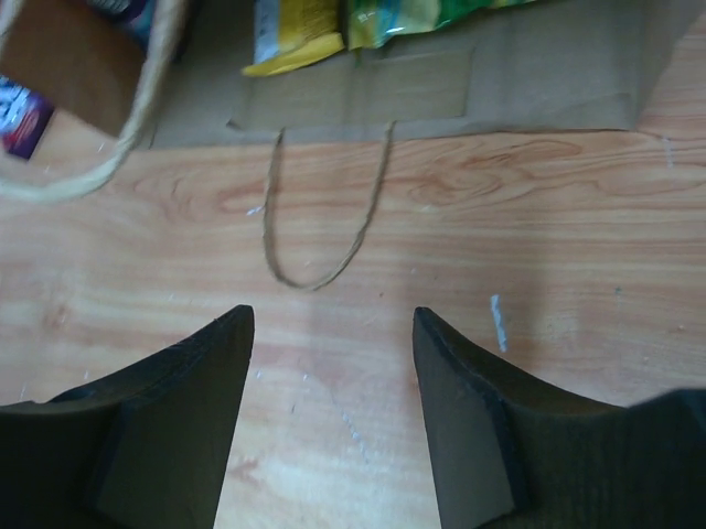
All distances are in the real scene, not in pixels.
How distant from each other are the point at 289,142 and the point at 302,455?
180 mm

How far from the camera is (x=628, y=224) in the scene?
184 millimetres

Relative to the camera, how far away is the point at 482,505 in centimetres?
7.3

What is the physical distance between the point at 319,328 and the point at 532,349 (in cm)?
10.7

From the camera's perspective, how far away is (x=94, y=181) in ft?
1.06

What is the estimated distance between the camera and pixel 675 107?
185mm

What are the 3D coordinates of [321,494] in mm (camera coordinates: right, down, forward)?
(-14, 117, 215)

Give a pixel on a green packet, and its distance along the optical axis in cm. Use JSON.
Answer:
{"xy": [425, 17], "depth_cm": 21.5}

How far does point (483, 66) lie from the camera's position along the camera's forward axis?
0.22 m

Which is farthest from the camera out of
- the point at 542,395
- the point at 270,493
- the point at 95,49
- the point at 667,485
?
the point at 95,49

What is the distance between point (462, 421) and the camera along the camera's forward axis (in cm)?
8.4

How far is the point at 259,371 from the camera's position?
0.795ft

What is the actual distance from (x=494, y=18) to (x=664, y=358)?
0.18 m

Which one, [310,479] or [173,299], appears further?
[173,299]

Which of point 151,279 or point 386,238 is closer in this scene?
point 386,238

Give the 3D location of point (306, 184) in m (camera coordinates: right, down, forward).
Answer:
(-0.026, -0.046, 0.254)

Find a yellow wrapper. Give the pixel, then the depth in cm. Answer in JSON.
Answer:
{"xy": [292, 39], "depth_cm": 25.1}

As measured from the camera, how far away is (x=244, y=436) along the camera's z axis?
0.782ft

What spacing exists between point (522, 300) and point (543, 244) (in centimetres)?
2.8
